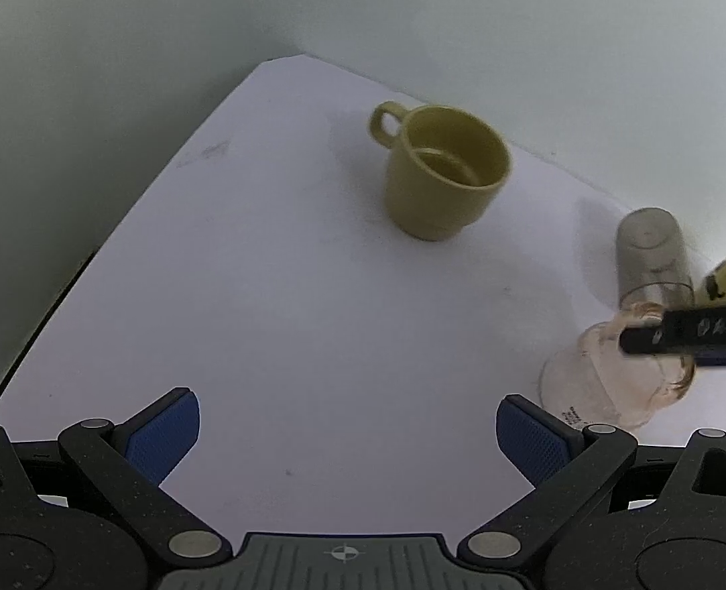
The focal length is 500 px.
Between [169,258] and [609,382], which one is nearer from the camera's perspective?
[609,382]

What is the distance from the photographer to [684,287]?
0.376 meters

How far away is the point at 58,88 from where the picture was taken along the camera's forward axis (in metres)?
0.641

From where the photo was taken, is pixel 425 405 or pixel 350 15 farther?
pixel 350 15

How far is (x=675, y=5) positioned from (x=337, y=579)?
1.502 feet

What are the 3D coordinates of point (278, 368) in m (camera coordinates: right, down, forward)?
(-0.060, 0.053, 0.352)

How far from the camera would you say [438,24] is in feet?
1.370

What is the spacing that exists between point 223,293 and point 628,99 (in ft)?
1.322

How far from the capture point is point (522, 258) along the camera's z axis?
17.03 inches

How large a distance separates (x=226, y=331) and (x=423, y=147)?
0.729ft

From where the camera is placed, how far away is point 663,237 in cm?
40.3

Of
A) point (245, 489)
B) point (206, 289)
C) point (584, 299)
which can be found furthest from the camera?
point (584, 299)

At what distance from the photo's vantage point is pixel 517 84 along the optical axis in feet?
1.446

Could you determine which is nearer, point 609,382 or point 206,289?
point 609,382

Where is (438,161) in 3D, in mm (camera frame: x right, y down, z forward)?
(65, -114, 418)

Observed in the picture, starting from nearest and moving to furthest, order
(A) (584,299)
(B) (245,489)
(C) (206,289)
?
(B) (245,489) < (C) (206,289) < (A) (584,299)

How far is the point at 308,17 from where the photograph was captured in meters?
0.455

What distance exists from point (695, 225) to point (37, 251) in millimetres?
1079

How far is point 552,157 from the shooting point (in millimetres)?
490

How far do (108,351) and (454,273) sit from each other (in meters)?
0.278

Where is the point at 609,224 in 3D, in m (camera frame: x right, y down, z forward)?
(0.257, -0.072, 0.475)

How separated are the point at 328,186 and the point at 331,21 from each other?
0.609 ft

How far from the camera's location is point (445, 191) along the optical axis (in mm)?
358
